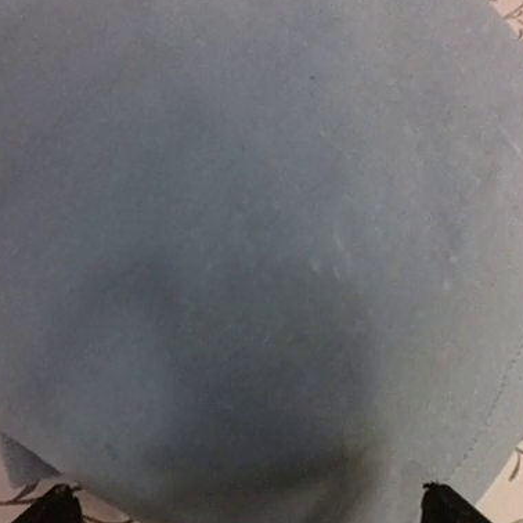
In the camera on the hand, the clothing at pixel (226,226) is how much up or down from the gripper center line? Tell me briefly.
About 0.047 m up.

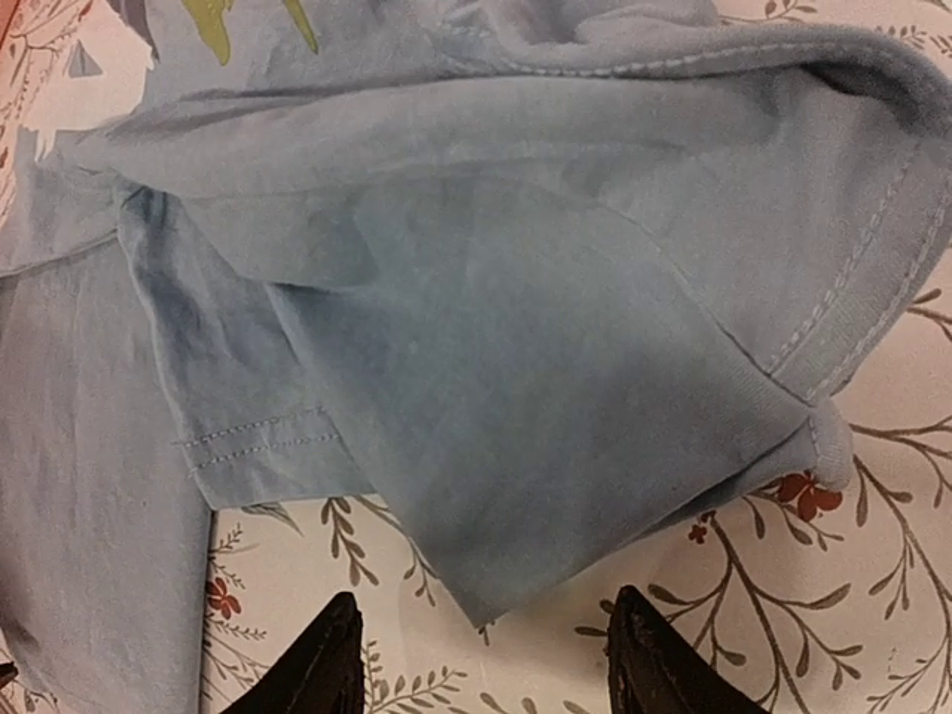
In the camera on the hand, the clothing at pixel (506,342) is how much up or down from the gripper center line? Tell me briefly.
About 0.045 m up.

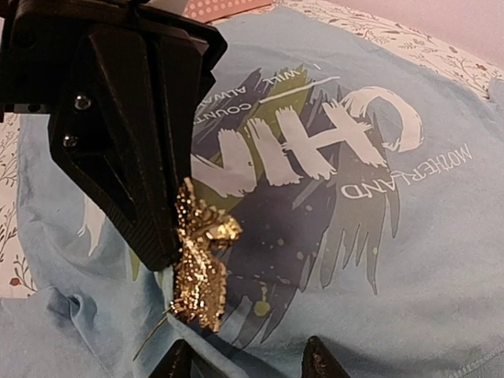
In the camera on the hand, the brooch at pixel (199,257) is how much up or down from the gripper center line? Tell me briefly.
About 0.038 m up.

